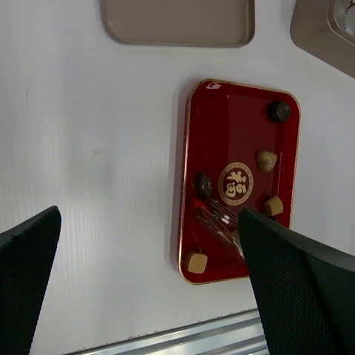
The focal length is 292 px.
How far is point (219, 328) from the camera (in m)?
0.39
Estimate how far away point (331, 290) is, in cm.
7.3
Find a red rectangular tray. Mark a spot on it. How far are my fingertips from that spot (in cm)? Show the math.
Where the fingertips would meet: pixel (148, 214), depth ≈ 14.9 cm
Red rectangular tray: pixel (243, 100), depth ≈ 36.3 cm
Forward = object depth − fingertip depth = 36.3 − 14.9 = 21.4 cm
Right of the fingertips ≈ 11.4 cm
Down from the fingertips ≈ -11.7 cm
Total distance = √(forward² + right² + down²) = √(21.4² + 11.4² + (-11.7)²) = 26.9 cm
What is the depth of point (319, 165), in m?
0.43
